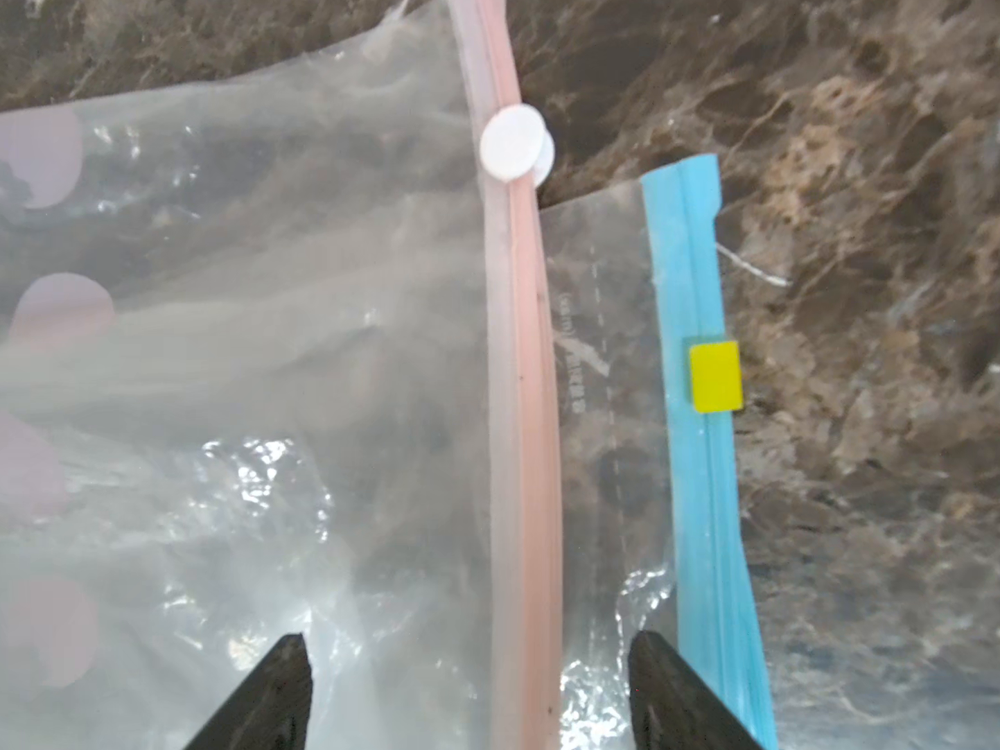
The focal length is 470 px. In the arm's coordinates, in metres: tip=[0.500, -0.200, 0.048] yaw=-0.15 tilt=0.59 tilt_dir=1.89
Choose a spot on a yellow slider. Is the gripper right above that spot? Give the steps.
Yellow slider: at (716, 378)
Where the gripper would land: (501, 605)
Error right in the image ≈ 0.051 m
Error up in the image ≈ 0.054 m
Image right, in the arm's axes = (cos(yaw), sin(yaw)) = (cos(-0.15), sin(-0.15)) = (0.989, -0.149)
Image up, in the arm's axes = (-sin(yaw), cos(yaw)) = (0.149, 0.989)
Move = error right * image right + error up * image up = 0.051 * (0.989, -0.149) + 0.054 * (0.149, 0.989) = (0.058, 0.046) m
New position = tip + move = (0.500, -0.200) + (0.058, 0.046) = (0.558, -0.154) m
Length of the move = sqrt(0.058^2 + 0.046^2) = 0.074 m
Lined up (within 0.02 m)? 0.074 >= 0.02, so no
